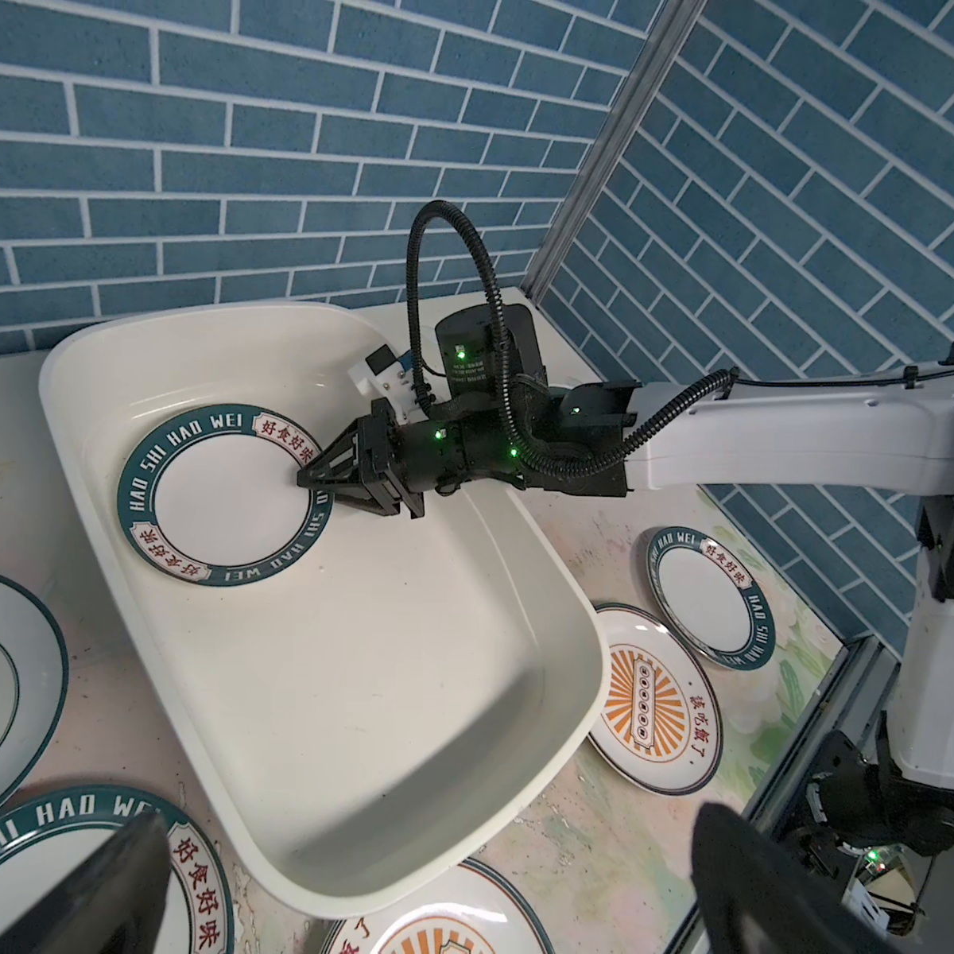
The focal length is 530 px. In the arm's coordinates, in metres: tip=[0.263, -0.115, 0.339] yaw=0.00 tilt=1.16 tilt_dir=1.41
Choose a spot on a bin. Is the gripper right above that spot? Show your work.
Bin: pixel (386, 701)
Spot straight below the gripper: (246, 934)
Error right in the picture ≈ 0.082 m
Error up in the picture ≈ 0.144 m
Picture right, in the arm's axes = (cos(yaw), sin(yaw)) = (cos(0.00), sin(0.00)) = (1.000, 0.000)
Picture up, in the arm's axes = (-sin(yaw), cos(yaw)) = (0.000, 1.000)
Move = error right × picture right + error up × picture up = 0.082 × (1.000, 0.000) + 0.144 × (0.000, 1.000) = (0.082, 0.144) m
Goal = tip + move = (0.263, -0.115) + (0.082, 0.144) = (0.345, 0.029) m
Distance to move = √(0.082² + 0.144²) = 0.166 m
Lined up (within 0.02 m)? 0.166 ≥ 0.02, so no
